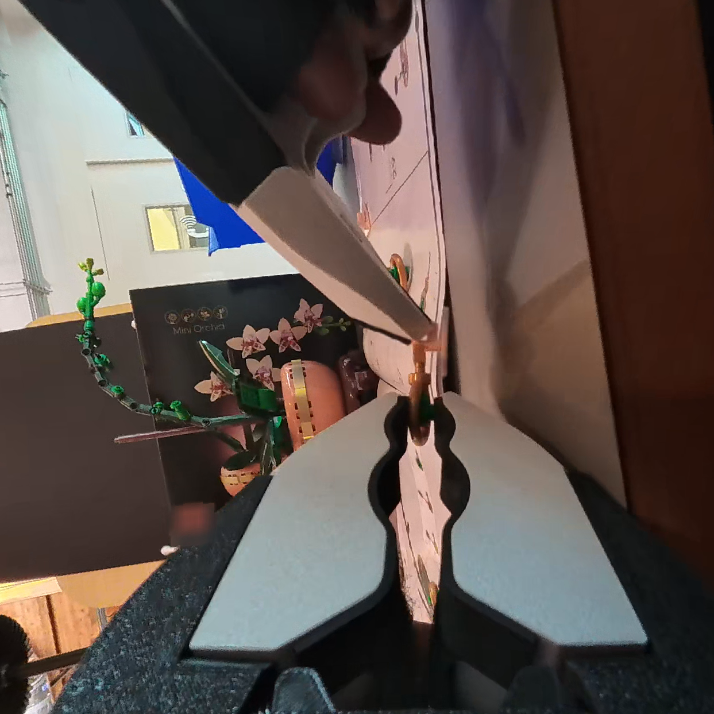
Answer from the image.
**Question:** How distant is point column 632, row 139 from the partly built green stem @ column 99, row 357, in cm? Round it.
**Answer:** Roughly 41 centimeters.

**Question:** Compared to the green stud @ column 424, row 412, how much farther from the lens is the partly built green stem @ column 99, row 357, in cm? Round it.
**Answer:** Roughly 28 centimeters.

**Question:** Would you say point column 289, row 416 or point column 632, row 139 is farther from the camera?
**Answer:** Point column 289, row 416.

